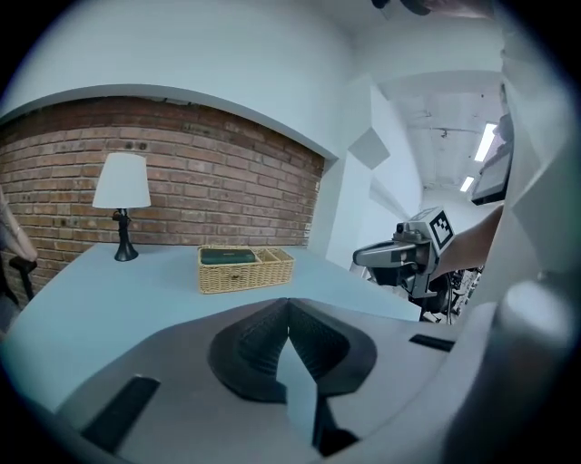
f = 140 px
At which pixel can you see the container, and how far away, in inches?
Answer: <244, 277>, 14.8 in
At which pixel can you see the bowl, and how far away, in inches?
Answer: I can't tell, because I don't see any bowl.
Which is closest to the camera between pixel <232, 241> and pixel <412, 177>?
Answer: That's pixel <232, 241>.
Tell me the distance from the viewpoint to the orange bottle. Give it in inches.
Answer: I can't see the orange bottle here.
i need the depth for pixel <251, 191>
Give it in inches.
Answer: Roughly 27.9 in from the viewpoint.
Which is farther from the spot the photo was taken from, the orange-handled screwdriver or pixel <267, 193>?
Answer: I'd need a view that shows the orange-handled screwdriver, and this one doesn't.
